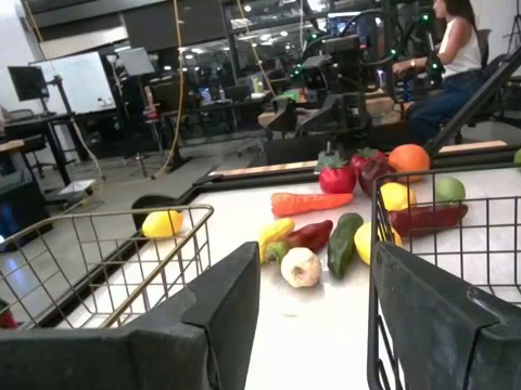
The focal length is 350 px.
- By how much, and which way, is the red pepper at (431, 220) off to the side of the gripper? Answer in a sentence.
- Laterally, the red pepper at (431, 220) lies away from the gripper tips by 190 mm to the right.
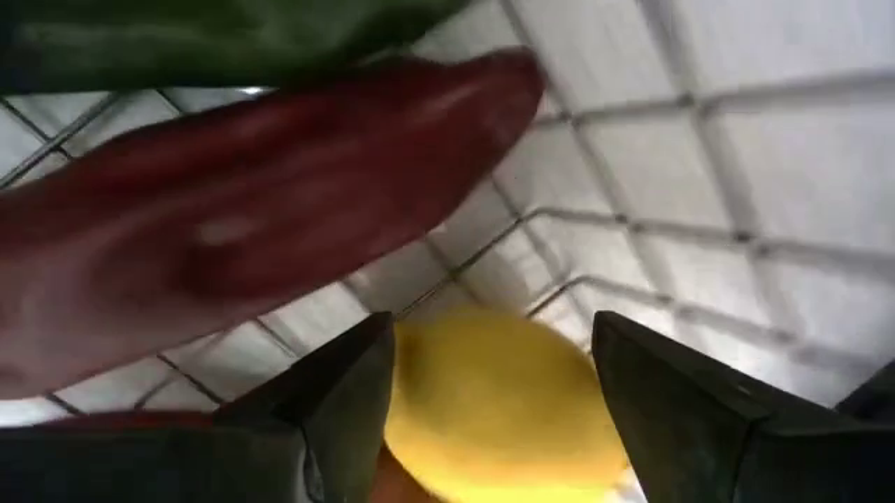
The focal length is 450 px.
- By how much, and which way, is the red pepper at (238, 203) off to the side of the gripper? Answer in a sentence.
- Laterally, the red pepper at (238, 203) lies away from the gripper tips by 58 mm to the left.
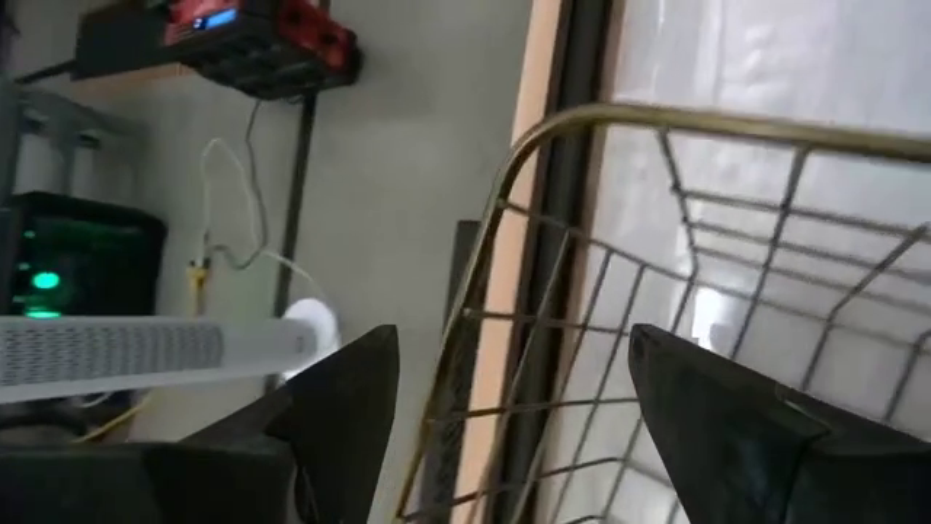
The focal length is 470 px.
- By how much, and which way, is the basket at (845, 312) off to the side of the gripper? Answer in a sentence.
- Laterally, the basket at (845, 312) lies away from the gripper tips by 131 mm to the right.
